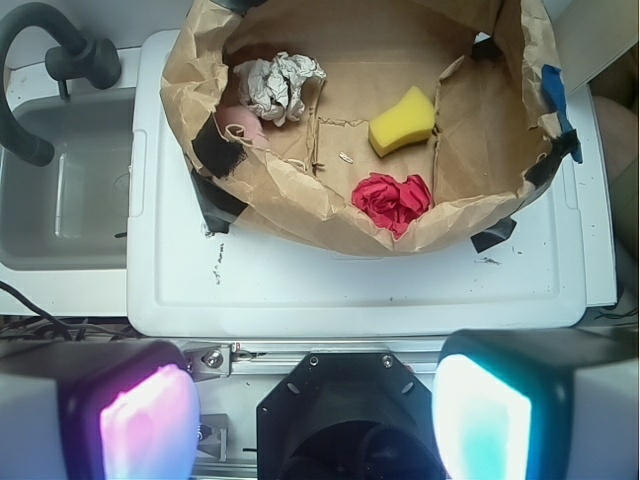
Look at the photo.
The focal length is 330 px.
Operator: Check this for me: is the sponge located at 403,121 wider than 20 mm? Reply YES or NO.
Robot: YES
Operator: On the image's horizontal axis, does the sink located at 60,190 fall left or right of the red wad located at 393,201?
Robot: left
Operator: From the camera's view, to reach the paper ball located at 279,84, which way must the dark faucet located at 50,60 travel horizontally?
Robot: right
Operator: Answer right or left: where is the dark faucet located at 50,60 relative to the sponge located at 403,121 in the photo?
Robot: left
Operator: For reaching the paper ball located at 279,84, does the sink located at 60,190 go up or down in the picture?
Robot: up
